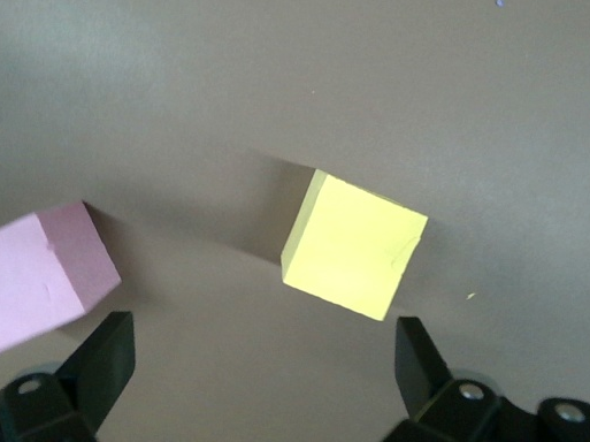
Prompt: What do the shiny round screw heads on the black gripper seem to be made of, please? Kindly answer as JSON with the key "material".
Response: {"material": "metal"}

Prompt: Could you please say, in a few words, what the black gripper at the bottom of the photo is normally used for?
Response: Grasping and holding objects

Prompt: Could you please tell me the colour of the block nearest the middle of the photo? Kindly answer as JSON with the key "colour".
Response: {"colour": "yellow"}

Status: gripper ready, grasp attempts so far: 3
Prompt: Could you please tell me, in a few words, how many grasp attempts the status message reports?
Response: 3 grasp attempts

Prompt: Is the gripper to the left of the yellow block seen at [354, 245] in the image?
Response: yes

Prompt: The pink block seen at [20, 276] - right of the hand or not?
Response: no

